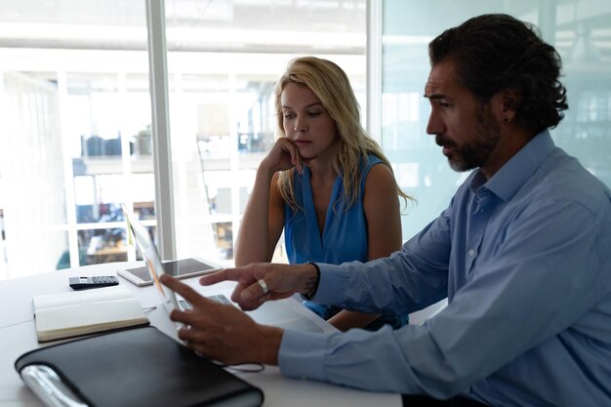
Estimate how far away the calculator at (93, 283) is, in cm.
153.8
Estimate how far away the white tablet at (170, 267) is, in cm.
166.7
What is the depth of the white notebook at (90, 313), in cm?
122.2
